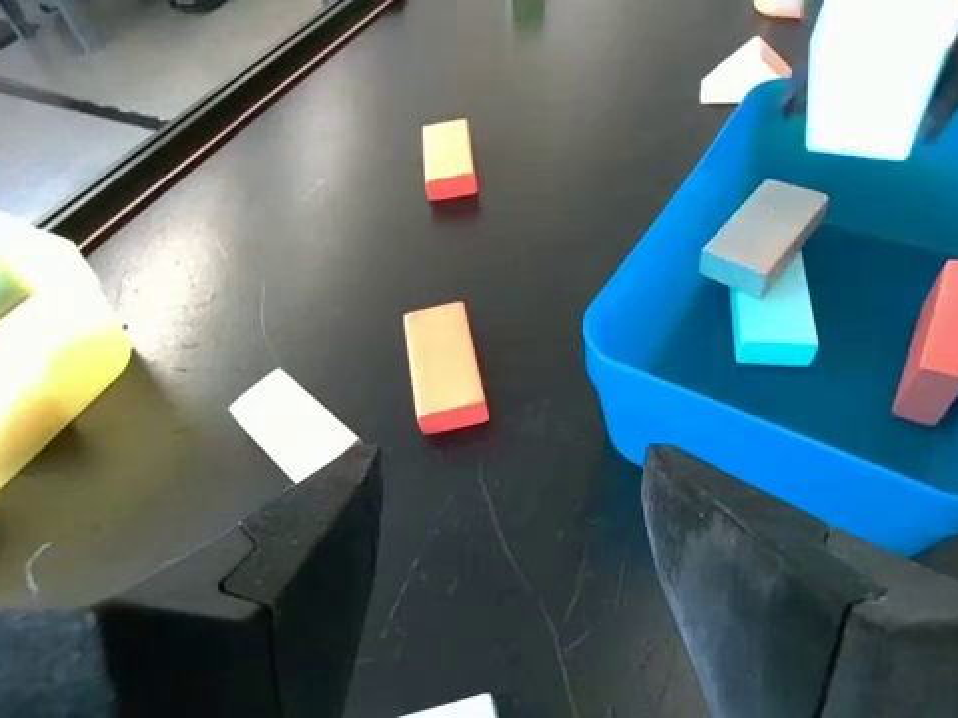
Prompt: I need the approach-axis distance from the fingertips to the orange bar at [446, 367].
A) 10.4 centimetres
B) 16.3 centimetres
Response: B

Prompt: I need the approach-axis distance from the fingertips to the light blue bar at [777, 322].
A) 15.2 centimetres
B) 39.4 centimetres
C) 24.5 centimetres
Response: A

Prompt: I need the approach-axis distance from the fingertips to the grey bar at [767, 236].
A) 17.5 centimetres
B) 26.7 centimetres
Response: A

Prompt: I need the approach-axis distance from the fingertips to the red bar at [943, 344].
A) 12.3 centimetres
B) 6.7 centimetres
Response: A

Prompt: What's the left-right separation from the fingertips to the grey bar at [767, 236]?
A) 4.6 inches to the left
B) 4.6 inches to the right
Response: B

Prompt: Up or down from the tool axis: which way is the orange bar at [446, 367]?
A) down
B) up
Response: A

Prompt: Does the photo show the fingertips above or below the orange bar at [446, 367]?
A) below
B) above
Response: A

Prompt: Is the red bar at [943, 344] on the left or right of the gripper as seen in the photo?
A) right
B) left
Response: A

